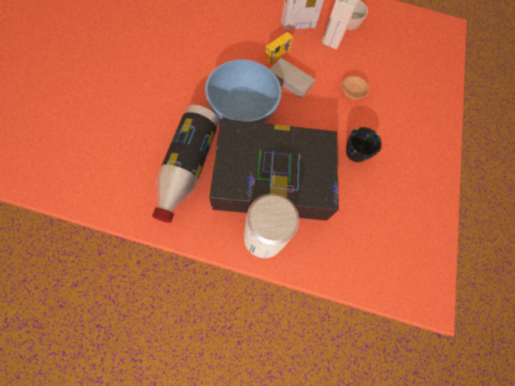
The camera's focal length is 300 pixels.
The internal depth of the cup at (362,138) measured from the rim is 4 cm.
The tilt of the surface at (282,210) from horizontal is 0 degrees.
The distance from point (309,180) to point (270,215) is 12 cm.
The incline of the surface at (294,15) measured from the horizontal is 90 degrees.
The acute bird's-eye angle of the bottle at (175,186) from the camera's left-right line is 75 degrees.
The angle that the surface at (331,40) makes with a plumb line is 0 degrees.
